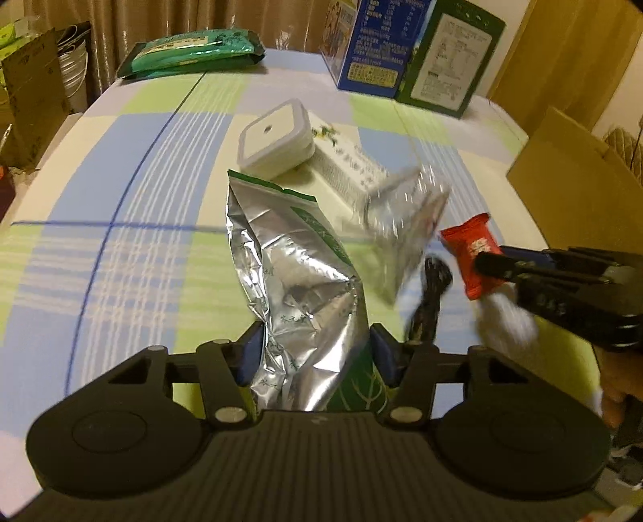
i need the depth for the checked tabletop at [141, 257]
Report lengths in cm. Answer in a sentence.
The distance between the lens and the checked tabletop at [141, 257] is 17.9 centimetres.

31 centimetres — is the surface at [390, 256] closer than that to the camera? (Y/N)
Y

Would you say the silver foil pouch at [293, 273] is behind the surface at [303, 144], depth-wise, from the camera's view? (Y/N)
N

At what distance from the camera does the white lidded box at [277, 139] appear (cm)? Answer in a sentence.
The distance between the lens and the white lidded box at [277, 139] is 20.8 centimetres.

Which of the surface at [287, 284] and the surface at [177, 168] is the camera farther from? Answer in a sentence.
Of the surface at [287, 284] and the surface at [177, 168], the more distant from the viewpoint is the surface at [177, 168].

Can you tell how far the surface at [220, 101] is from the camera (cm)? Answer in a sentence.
The distance between the lens and the surface at [220, 101] is 30.8 centimetres.

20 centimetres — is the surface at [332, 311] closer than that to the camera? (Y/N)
Y

